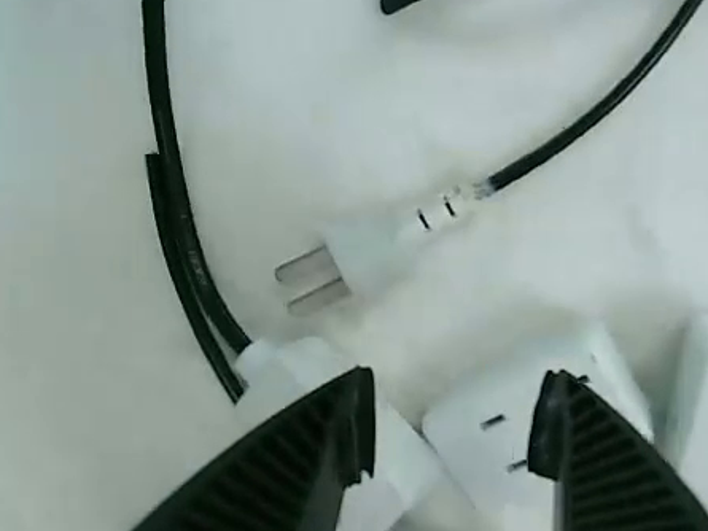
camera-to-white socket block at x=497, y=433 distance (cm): 16.7
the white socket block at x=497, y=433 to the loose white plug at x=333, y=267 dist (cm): 6.1
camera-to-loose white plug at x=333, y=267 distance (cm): 19.3
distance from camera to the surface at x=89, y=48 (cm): 20.5
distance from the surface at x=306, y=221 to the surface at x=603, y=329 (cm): 8.1
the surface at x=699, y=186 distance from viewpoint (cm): 16.3
